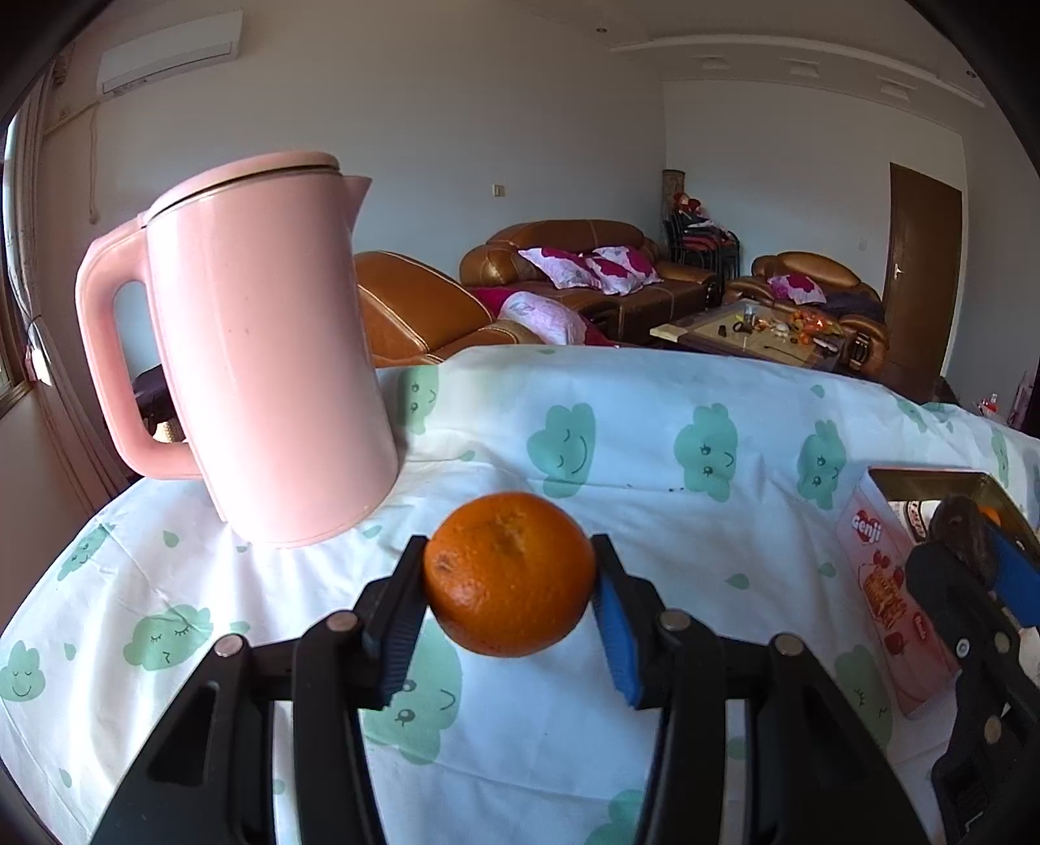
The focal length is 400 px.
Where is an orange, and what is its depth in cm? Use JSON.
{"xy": [507, 567], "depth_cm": 9.0}
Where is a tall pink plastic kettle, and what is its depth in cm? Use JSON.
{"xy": [244, 256], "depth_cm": 13.6}
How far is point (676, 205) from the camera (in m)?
3.346
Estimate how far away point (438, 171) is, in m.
2.036
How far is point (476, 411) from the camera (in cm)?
27.6
